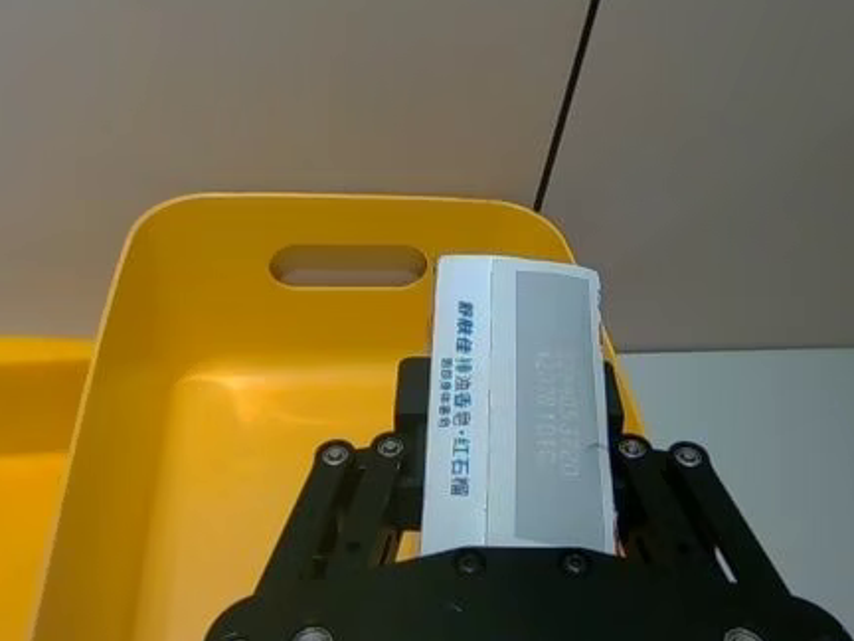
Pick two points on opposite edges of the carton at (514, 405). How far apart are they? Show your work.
Actual size ~ 3.3 cm
Endpoints: (427, 405), (605, 405)
Size in the image = 605 - 427 = 178 px
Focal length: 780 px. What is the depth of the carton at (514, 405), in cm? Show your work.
Depth = focal length * actual size / size in the image = 780 * 3.3 / 178 = 14.5 cm
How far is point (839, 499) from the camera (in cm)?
43.7
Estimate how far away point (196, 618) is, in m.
0.33
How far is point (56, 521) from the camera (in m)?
0.23
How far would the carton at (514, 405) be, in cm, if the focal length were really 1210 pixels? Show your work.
Depth = focal length * actual size / size in the image = 1210 * 3.3 / 178 = 22.4 cm
